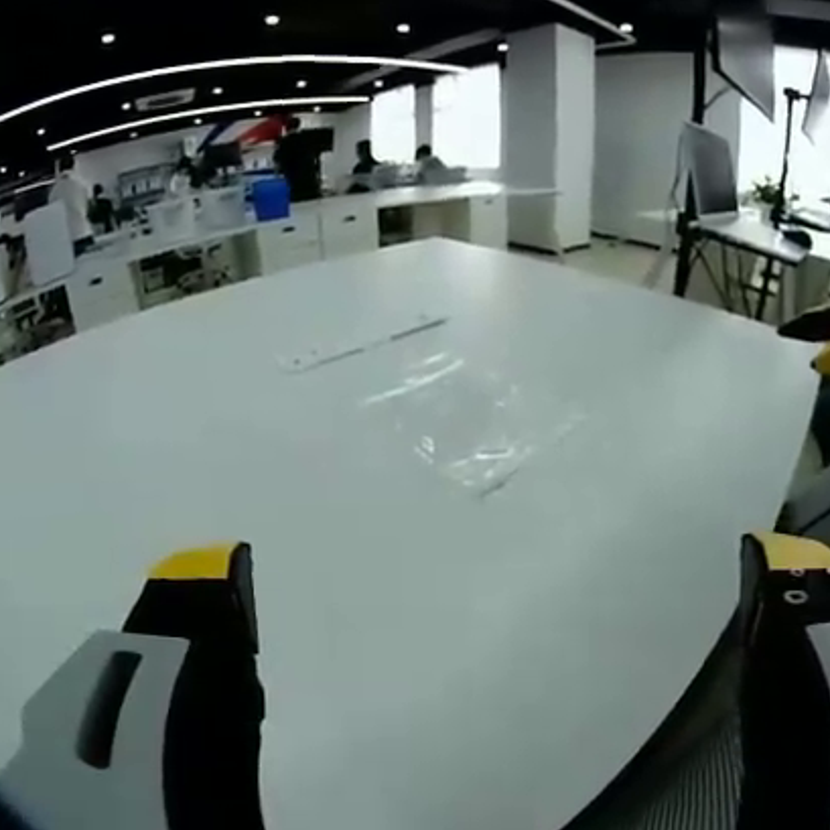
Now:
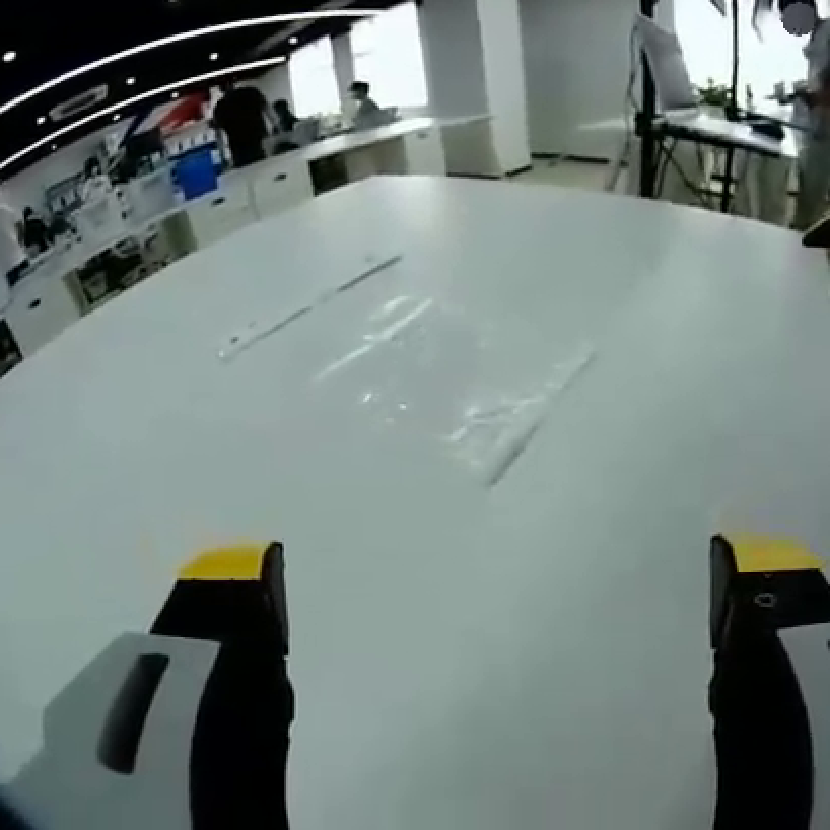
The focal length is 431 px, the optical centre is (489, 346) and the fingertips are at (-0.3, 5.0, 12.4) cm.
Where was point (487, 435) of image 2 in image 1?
[483, 467]
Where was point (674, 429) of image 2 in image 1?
[635, 485]
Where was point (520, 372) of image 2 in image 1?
[527, 425]
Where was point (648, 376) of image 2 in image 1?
[626, 444]
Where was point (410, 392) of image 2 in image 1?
[432, 429]
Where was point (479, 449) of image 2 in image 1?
[474, 476]
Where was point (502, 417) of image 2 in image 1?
[500, 455]
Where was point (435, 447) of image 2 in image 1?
[438, 472]
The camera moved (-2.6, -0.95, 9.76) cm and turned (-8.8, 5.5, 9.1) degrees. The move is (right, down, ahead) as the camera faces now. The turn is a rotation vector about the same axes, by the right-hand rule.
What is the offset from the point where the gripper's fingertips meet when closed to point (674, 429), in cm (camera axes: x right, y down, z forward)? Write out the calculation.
Same point in image 1: (635, 485)
Lens distortion: small
Without the rotation = (635, 485) rotated by (8.8, -5.5, -9.1) degrees = (600, 392)
Parallax in x = 600 − 674 = -74 px
Pixels from centre = 600 − 489 = 111 px
Depth = (focal length × move right − pixels from centre × move ahead) / parallax = (431 × (-2.6) − 111 × 9.76) / (-74) = (-1120.6 − 1083.36) / (-74) = -2203.96 / (-74) = 29.8 cm
Right of the camera ≈ 13.8 cm
Down from the camera ≈ 6.2 cm
Offset = (right, down, depth) − fingertips = (13.8, 6.2, 29.8) − (-0.3, 5.0, 12.4) = (14.1, 1.2, 17.4) cm
Between the fingers? no
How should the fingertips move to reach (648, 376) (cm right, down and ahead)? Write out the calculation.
Same point in image 1: (626, 444)
Lens distortion: small
Without the rotation = (626, 444) rotated by (8.8, -5.5, -9.1) degrees = (588, 356)
Parallax in x = 588 − 648 = -60 px
Pixels from centre = 588 − 489 = 99 px
Depth = (focal length × move right − pixels from centre × move ahead) / parallax = (431 × (-2.6) − 99 × 9.76) / (-60) = (-1120.6 − 966.24) / (-60) = -2086.84 / (-60) = 34.8 cm
Right of the camera ≈ 13.5 cm
Down from the camera ≈ 2.5 cm
Offset = (right, down, depth) − fingertips = (13.5, 2.5, 34.8) − (-0.3, 5.0, 12.4) = (13.8, -2.5, 22.4) cm
Between the fingers? no
